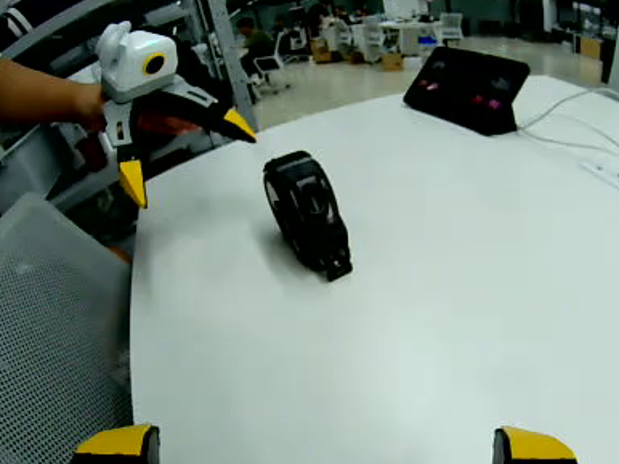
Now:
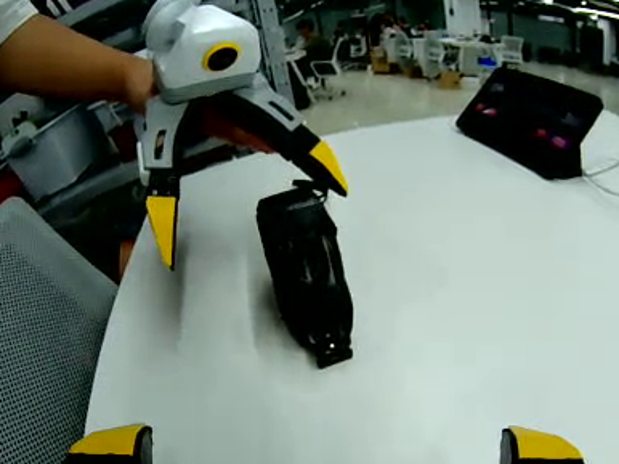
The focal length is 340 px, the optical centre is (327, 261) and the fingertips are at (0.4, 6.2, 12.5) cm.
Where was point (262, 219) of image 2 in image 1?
[269, 177]
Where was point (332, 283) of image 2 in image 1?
[330, 215]
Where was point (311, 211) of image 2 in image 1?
[310, 163]
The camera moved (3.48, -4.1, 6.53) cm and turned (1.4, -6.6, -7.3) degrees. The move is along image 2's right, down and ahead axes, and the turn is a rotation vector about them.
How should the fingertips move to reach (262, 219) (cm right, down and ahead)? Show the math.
In image 1: (269, 177)
Lens distortion: small
Corrected for the turn = (269, 177) rotated by (-1.4, 6.6, 7.3) degrees = (319, 183)
Disparity in x = 319 - 262 = 57 px
Pixels from centre = 319 - 327 = -8 px
Depth = (focal length * move right - pixels from centre * move ahead) / disparity = (340 * 3.48 - (-8) * 6.53) / 57 = (1183.2 - (-52.24)) / 57 = 1235.44 / 57 = 21.7 cm
Right of the camera ~ -4.2 cm
Down from the camera ~ -2.8 cm
From the fingertips = (right, down, depth) - fingertips = (-4.2, -2.8, 21.7) - (0.4, 6.2, 12.5) = (-4.6, -9.0, 9.2) cm
If I closed now, would that point be between the fingertips? no
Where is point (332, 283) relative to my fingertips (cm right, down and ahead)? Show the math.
In image 1: (330, 215)
Lens distortion: small
Corrected for the turn = (330, 215) rotated by (-1.4, 6.6, 7.3) degrees = (375, 226)
Disparity in y = 226 - 283 = -57 px
Pixels from centre = 226 - 261 = -35 px
Depth = (focal length * move down - pixels from centre * move ahead) / disparity = (340 * (-4.1) - (-35) * 6.53) / (-57) = (-1394 - (-228.55)) / (-57) = -1165.45 / (-57) = 20.4 cm
Right of the camera = (x - centre x) * depth / focal length = (332 - 327) * 20.4 / 340 = 0.3 cm
Down from the camera = (y - centre y) * depth / focal length = (283 - 261) * 20.4 / 340 = 1.3 cm
From the fingertips = (right, down, depth) - fingertips = (0.3, 1.3, 20.4) - (0.4, 6.2, 12.5) = (-0.1, -4.9, 7.9) cm
If I closed now, would that point be between the fingertips? no
